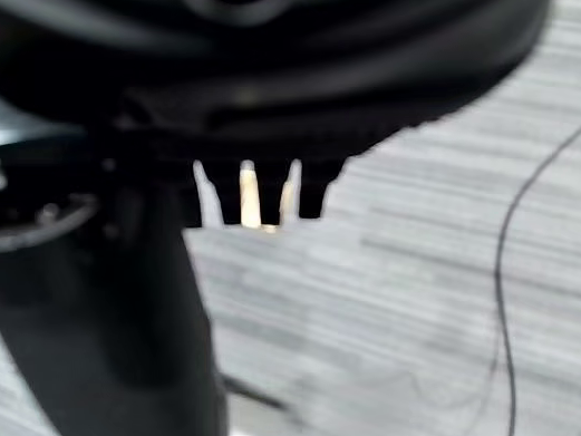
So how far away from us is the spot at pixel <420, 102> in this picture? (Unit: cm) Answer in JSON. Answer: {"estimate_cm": 6.4}
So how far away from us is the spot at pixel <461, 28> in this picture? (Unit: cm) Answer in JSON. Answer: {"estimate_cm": 5.7}
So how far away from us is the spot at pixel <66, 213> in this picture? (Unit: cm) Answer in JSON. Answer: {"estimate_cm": 6.5}
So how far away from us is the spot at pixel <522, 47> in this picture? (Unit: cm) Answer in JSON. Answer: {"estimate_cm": 6.6}
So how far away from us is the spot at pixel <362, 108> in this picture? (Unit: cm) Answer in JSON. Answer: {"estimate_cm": 6.4}
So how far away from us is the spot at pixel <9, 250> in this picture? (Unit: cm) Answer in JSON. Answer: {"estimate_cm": 6.0}
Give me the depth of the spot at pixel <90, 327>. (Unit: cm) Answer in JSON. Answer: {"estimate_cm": 7.3}
